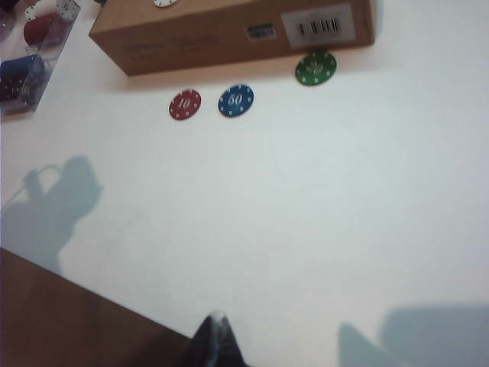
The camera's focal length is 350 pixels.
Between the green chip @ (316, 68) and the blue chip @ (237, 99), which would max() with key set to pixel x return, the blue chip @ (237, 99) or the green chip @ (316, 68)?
the green chip

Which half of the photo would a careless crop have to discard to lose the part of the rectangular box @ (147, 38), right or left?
left

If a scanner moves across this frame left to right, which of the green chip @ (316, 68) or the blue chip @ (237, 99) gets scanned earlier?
the blue chip

